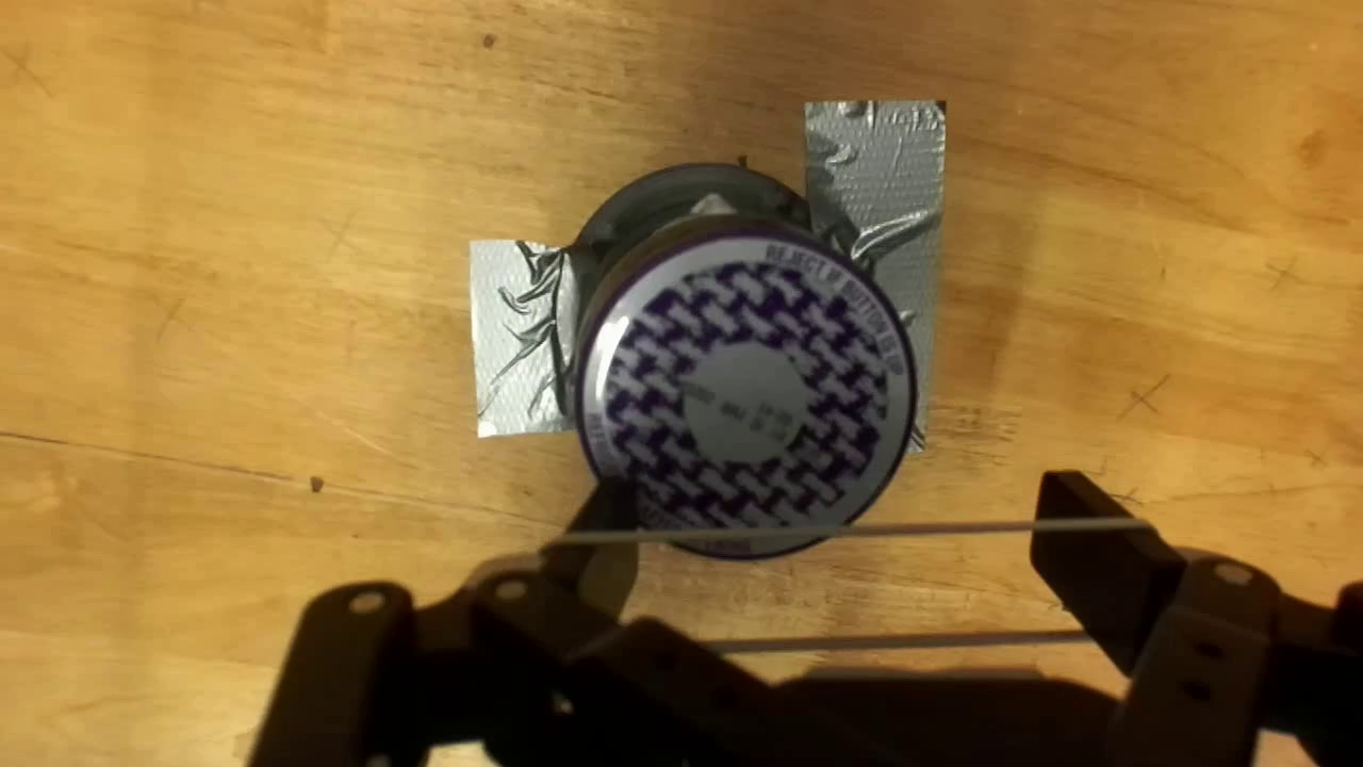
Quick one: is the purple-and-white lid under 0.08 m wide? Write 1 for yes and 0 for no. 1
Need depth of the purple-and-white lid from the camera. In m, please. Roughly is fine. approx. 0.14 m
